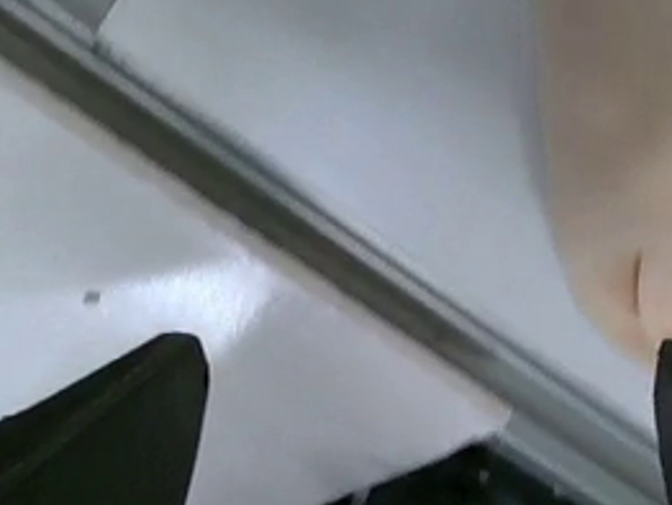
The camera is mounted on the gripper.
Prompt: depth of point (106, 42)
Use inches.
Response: Around 9.6 in

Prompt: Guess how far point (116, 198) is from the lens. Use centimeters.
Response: Around 27.7 cm

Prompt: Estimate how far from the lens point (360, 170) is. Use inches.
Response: Around 9.6 in

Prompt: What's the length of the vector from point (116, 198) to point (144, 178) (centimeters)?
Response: Around 1.5 cm

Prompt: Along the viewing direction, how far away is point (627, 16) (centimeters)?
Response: Around 18.4 cm

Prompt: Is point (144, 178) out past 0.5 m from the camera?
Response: No

